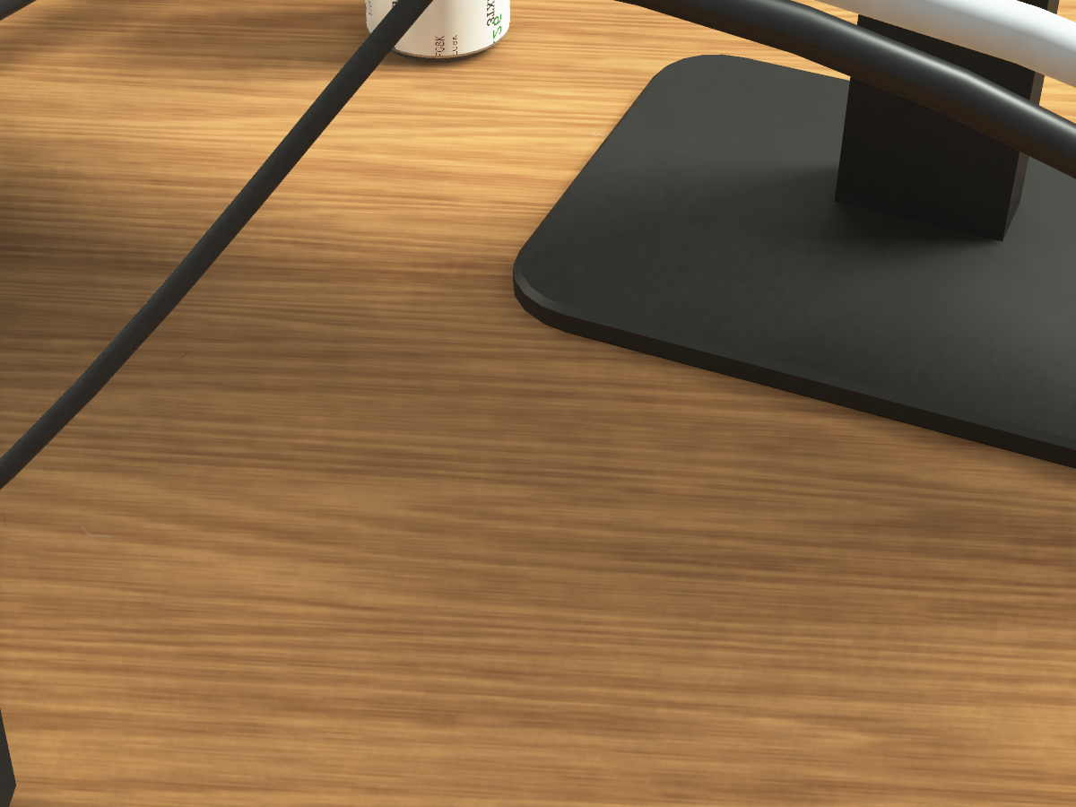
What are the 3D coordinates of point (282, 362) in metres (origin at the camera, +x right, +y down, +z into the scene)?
(-0.076, -0.012, 0.610)

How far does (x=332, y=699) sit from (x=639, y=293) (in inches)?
7.02

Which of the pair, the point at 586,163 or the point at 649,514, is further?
the point at 586,163

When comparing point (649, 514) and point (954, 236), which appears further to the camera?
point (954, 236)

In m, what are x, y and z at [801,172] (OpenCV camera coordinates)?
(0.087, -0.076, 0.679)

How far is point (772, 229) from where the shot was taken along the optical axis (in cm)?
65.3

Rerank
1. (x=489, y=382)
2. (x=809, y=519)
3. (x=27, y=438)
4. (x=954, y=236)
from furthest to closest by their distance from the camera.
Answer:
(x=954, y=236) → (x=489, y=382) → (x=809, y=519) → (x=27, y=438)

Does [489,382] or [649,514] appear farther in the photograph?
[489,382]

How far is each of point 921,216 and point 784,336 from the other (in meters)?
0.079

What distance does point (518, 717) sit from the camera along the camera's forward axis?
1.647 ft

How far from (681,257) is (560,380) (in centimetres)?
6.3

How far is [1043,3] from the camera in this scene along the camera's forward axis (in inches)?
23.55

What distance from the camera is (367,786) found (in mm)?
484

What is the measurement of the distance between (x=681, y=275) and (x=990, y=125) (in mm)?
313

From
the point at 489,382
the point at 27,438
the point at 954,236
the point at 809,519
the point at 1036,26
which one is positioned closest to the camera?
the point at 1036,26

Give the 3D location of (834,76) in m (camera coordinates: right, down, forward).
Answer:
(0.108, -0.119, 0.749)

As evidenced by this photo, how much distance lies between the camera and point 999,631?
52.8 cm

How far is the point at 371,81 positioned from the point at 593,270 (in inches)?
5.96

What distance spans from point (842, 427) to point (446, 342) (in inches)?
4.75

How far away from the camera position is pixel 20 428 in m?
0.585

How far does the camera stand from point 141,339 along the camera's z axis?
0.345 meters

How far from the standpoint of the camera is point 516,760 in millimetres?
491

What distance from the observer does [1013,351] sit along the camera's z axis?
60.5cm
